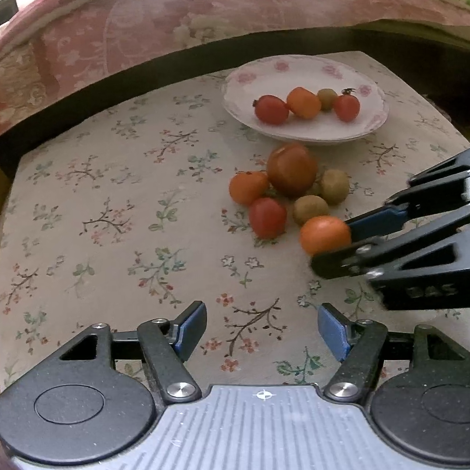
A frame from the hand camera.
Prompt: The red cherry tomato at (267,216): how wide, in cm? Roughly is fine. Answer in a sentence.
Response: I'd estimate 3 cm.

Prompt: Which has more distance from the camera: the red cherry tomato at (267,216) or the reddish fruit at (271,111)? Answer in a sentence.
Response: The reddish fruit, it's more distant.

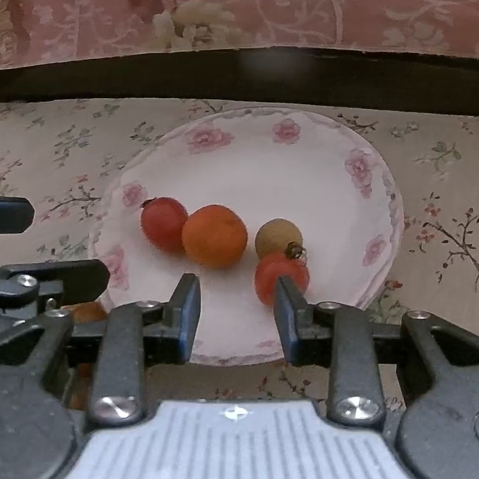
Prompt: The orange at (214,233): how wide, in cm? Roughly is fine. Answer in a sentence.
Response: I'd estimate 4 cm.

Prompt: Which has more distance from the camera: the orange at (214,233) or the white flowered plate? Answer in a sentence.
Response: The white flowered plate, it's more distant.

